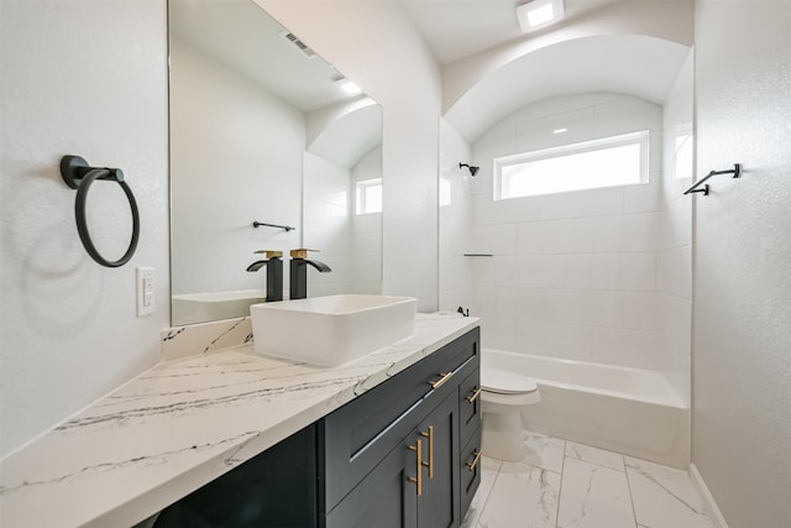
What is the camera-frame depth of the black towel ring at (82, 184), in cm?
58.9
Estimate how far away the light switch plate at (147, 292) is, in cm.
80.1
